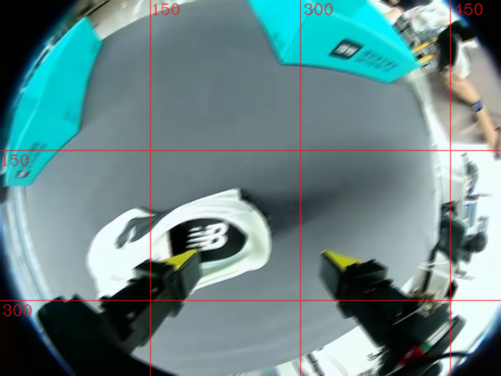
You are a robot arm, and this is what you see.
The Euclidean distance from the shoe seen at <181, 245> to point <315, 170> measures 221 millimetres.
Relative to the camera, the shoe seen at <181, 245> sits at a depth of 183 millimetres.
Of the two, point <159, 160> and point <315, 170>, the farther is point <315, 170>.
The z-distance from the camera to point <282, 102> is 241 millimetres.
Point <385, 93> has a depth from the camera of 287 millimetres.
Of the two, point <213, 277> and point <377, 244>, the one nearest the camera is point <213, 277>.
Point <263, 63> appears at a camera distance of 236 millimetres.
